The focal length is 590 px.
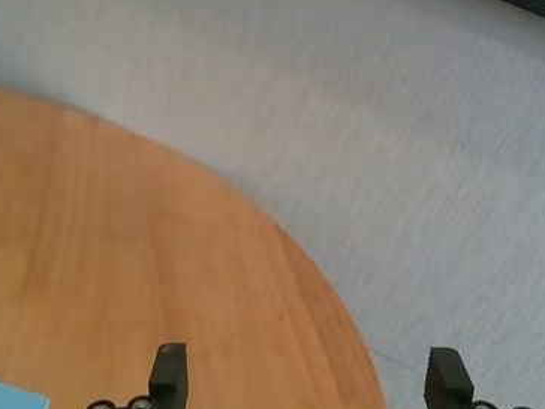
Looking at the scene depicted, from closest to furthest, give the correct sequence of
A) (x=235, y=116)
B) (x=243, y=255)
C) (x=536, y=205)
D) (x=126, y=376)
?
(x=126, y=376) → (x=243, y=255) → (x=536, y=205) → (x=235, y=116)

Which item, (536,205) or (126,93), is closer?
(536,205)

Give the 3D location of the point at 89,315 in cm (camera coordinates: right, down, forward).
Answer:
(-11.1, 6.7, 35.6)

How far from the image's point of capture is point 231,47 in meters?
0.532

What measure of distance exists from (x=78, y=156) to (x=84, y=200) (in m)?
0.070

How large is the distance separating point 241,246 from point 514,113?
0.822 ft

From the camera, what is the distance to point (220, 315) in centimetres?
39.7

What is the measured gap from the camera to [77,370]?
1.043 feet

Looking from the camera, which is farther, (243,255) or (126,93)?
(126,93)

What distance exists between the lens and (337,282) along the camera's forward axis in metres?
0.594

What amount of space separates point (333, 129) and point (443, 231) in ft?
0.454

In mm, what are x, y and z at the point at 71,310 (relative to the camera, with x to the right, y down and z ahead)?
(-121, 64, 354)

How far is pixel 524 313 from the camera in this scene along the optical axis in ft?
1.816

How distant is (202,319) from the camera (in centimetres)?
38.8

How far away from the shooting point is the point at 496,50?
0.474m

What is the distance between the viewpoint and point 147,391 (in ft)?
1.055

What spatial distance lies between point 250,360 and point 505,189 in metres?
0.283

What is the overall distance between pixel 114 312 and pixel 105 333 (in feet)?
0.064

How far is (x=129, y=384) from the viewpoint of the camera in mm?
322

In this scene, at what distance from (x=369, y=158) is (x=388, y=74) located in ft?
0.253

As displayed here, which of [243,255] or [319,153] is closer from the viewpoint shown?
[243,255]

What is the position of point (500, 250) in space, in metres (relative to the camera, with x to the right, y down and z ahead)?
(0.207, 0.042, 0.537)

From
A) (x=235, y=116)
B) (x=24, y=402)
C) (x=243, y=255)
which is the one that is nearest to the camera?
(x=24, y=402)
